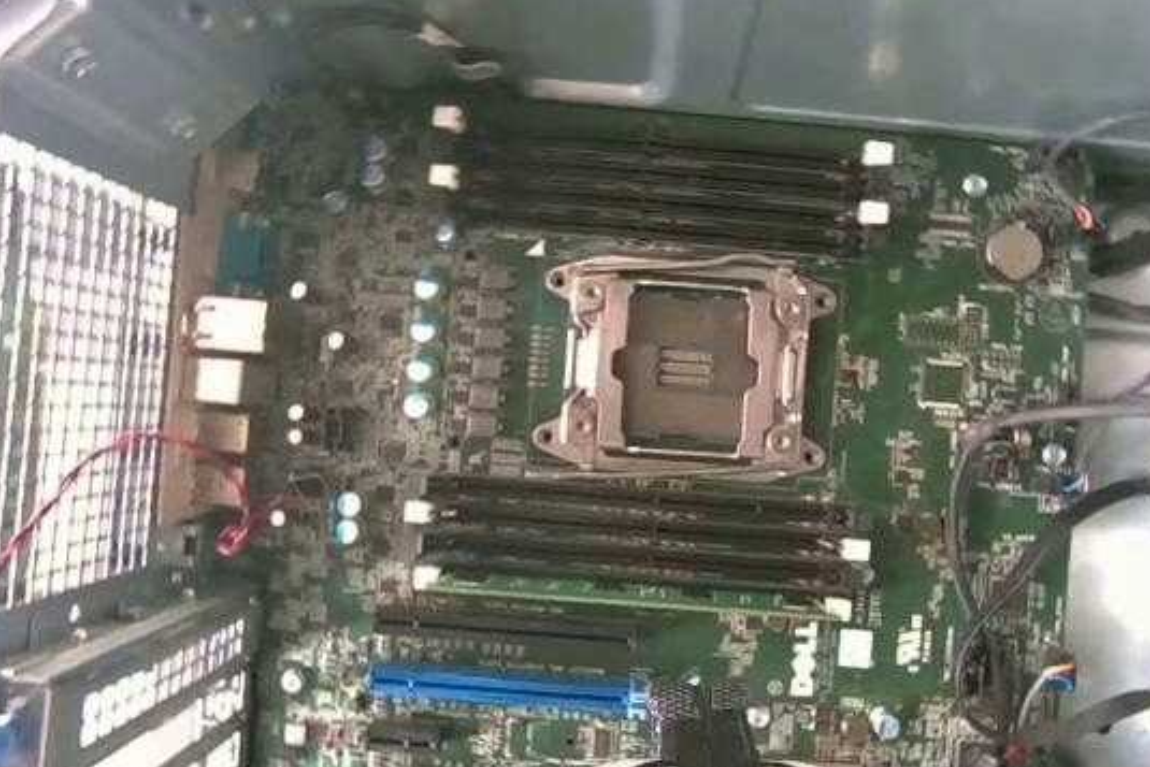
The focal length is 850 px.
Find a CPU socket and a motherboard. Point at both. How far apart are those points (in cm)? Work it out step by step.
CPU socket: at (688, 351), depth ≈ 30.0 cm
Motherboard: at (630, 379), depth ≈ 29.9 cm
Offset across the image ≈ 2.3 cm
Depth offset = 30.0 - 29.9 = 0.1 cm
Total distance = √(offset across the image² + depth offset²) = √(2.3² + 0.1²) = 2.3 cm
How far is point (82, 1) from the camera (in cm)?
17.7
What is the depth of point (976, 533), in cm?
30.1
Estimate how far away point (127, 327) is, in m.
0.243
